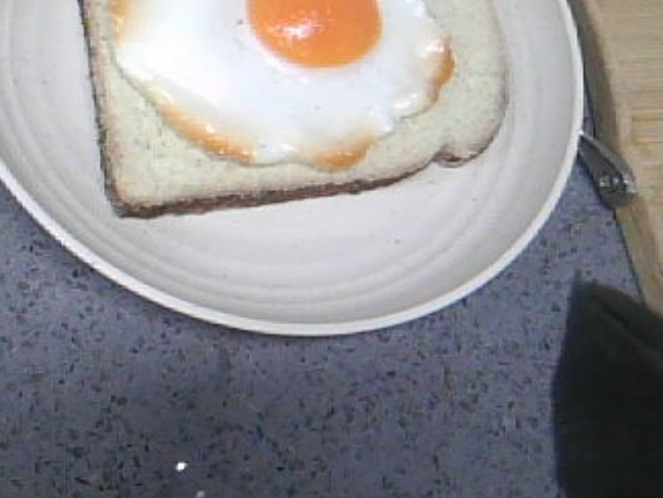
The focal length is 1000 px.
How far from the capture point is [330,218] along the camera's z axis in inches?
12.13

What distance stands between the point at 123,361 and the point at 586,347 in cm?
19.5

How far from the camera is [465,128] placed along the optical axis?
1.043ft

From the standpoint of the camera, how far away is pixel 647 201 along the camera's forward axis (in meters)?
0.33

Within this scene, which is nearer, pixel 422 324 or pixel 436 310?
pixel 436 310

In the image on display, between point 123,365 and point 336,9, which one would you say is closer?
point 123,365

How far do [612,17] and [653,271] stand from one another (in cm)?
9.1

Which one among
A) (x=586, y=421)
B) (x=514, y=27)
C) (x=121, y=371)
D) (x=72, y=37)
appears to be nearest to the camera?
(x=586, y=421)

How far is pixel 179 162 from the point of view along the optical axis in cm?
28.3

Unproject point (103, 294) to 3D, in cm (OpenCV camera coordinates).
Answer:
(-6.4, 1.3, 28.2)

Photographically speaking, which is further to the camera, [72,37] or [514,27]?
[514,27]

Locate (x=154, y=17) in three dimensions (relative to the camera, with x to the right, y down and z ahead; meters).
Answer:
(-0.052, -0.068, 0.287)

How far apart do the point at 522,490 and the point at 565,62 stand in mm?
132

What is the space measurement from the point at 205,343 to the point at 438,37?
0.12 metres

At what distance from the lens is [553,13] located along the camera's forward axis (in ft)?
1.10

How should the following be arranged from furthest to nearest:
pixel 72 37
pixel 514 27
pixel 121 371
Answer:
pixel 514 27
pixel 72 37
pixel 121 371

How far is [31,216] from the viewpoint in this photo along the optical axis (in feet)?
0.93

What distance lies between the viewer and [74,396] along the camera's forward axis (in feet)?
0.89

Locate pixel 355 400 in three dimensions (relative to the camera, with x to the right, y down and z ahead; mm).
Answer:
(6, 42, 293)

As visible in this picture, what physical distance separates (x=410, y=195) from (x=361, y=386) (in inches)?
2.45

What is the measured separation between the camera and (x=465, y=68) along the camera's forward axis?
32.3cm

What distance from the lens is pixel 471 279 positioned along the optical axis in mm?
288

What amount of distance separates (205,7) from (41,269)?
0.09 metres
